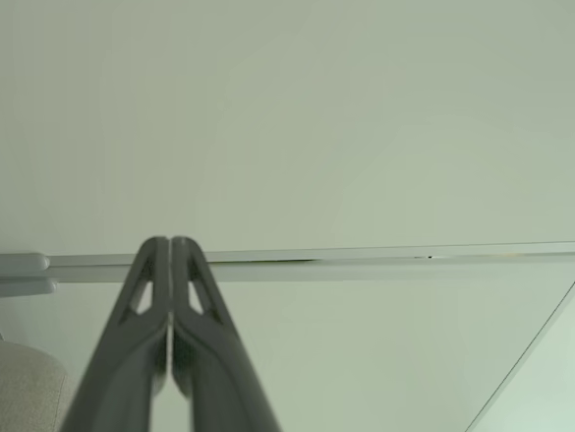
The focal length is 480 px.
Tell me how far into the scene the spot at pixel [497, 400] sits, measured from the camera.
Roughly 50.5in from the viewpoint.

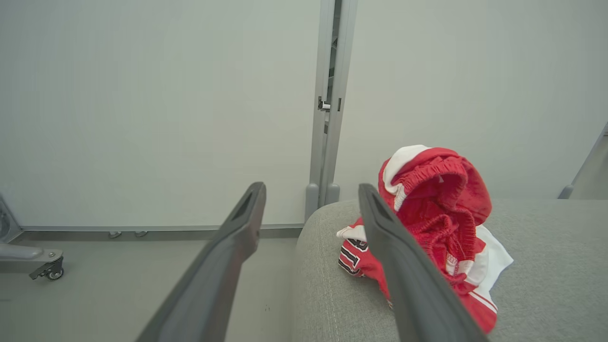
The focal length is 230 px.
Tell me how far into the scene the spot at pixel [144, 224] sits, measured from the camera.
Roughly 28.9in from the viewpoint.

